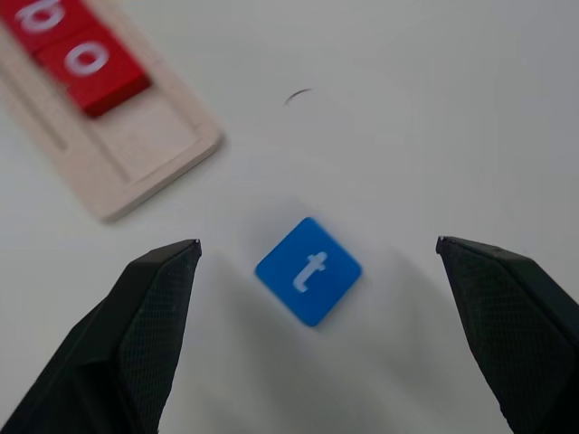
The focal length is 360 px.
From where this photo was taken, how far away is pixel (289, 211)? Measure in m. No need to be exact.
=> 0.14
Find the depth of pixel (180, 193). Measure in m. No need to be exact.
=> 0.14
What is the true 3D distance from pixel (498, 311) to pixel (462, 310)? Measure in m. No need to be exact.
=> 0.02
Tell me whether pixel (196, 105) is closer to the camera than pixel (498, 311). (Y/N)
=> N.
Which is closer to the camera if you compare pixel (320, 245) and pixel (462, 310)?
=> pixel (462, 310)
Camera distance of pixel (471, 291)? Measure in m. No need to be exact.
=> 0.09
